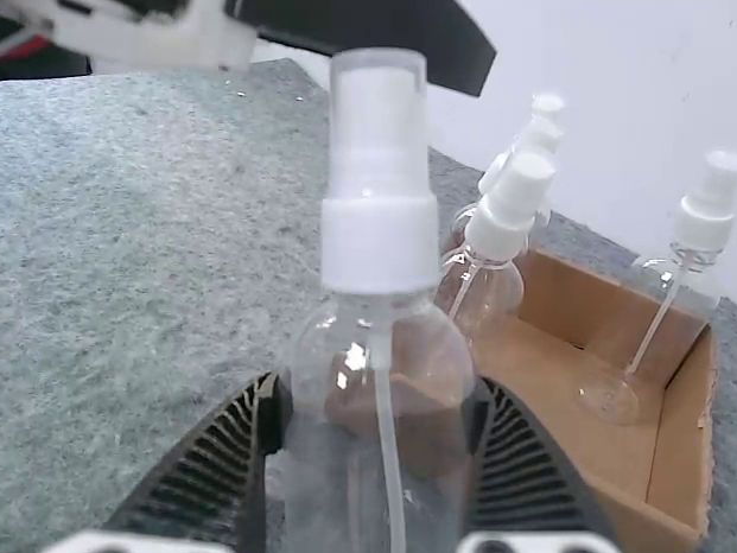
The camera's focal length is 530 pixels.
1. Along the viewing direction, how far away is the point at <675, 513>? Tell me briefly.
About 21.4 cm from the camera.
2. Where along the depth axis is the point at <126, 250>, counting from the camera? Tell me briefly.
About 35.6 cm.
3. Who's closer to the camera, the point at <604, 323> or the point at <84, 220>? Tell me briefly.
It looks like the point at <604, 323> is nearer.
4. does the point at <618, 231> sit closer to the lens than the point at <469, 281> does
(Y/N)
N.
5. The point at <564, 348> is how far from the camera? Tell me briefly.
I'd say 34.1 cm.
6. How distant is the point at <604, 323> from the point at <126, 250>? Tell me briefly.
Close to 30.9 cm.
